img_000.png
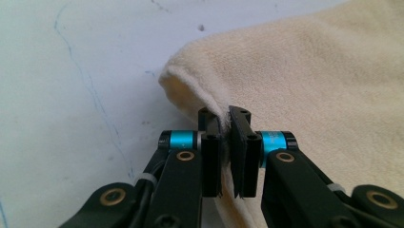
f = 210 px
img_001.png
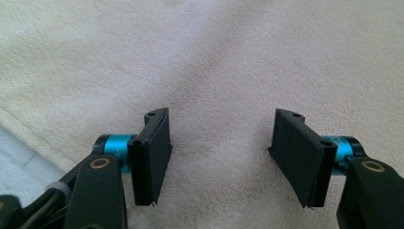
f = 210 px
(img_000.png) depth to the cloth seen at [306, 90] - 147 millimeters
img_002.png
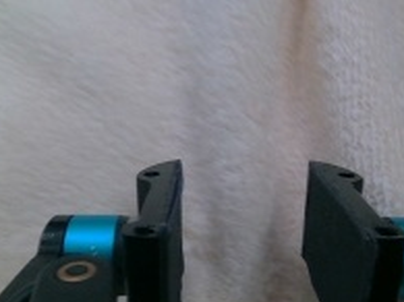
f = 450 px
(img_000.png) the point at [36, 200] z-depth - 93 millimeters
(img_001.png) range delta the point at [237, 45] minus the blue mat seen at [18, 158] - 40 millimeters
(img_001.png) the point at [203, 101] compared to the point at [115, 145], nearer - The point at [115, 145]
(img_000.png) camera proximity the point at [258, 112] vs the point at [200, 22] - The point at [258, 112]
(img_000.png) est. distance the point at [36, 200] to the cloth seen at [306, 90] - 169 millimeters
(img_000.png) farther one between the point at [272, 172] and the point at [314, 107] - The point at [314, 107]
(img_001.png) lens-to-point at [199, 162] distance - 107 millimeters
